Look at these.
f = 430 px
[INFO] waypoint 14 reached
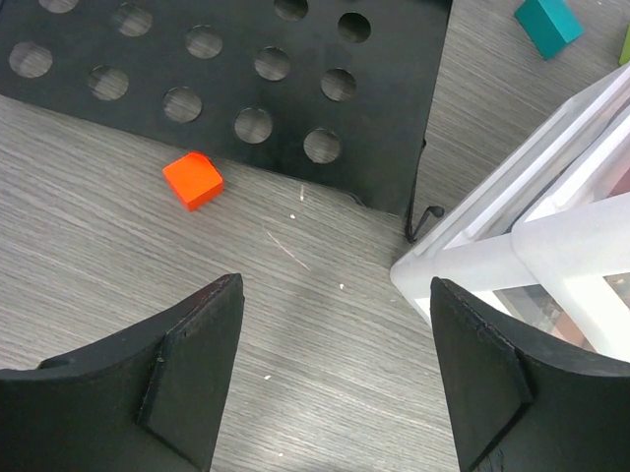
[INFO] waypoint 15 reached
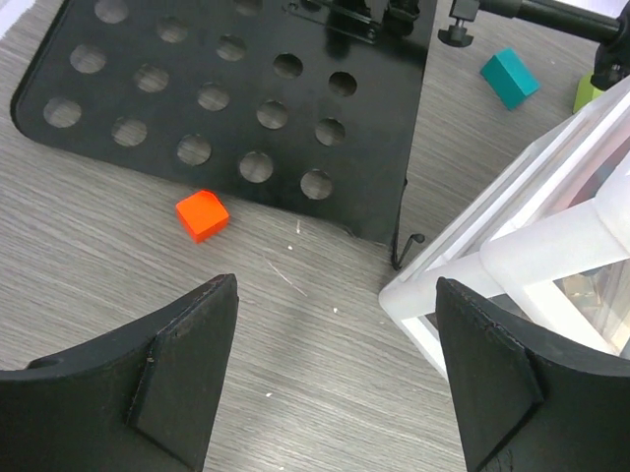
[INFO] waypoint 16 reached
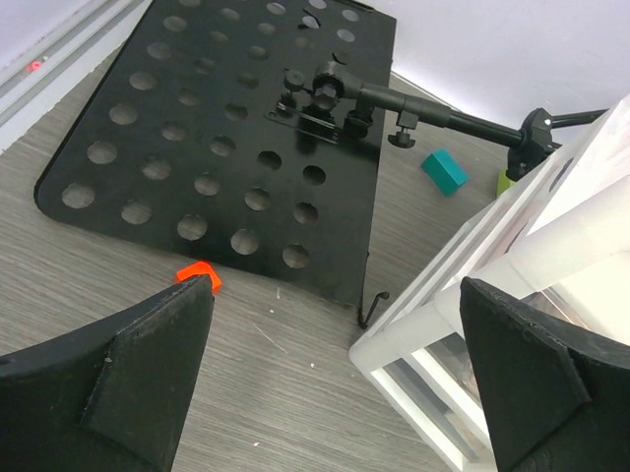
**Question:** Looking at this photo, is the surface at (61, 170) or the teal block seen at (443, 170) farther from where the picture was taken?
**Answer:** teal block seen at (443, 170)

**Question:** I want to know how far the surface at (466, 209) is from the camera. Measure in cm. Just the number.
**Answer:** 49.8

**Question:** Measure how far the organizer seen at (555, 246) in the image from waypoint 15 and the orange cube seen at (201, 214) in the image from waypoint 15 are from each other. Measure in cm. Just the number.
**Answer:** 20.7

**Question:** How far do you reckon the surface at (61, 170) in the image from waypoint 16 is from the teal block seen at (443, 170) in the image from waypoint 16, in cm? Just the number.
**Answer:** 37.4

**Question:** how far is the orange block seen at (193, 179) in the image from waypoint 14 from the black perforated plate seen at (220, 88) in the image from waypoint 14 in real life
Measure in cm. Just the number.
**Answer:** 6.0

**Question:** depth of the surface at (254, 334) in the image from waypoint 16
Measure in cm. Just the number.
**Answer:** 34.3

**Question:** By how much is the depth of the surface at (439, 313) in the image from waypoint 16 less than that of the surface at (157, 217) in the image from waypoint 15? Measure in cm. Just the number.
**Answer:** 4.0

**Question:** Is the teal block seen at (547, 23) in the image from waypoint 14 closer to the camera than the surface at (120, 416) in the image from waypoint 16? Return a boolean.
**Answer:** false

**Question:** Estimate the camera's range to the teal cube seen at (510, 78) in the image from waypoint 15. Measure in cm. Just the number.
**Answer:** 38.4

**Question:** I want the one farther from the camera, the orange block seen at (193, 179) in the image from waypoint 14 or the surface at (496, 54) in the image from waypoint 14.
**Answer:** surface at (496, 54) in the image from waypoint 14

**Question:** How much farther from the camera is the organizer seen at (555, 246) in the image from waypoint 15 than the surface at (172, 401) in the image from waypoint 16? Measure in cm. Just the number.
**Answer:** 3.8

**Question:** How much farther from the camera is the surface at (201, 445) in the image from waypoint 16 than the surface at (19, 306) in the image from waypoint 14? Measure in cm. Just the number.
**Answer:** 5.4

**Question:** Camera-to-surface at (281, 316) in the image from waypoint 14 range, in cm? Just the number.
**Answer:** 26.6

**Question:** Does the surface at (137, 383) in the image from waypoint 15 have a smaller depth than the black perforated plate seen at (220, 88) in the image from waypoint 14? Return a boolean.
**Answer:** true

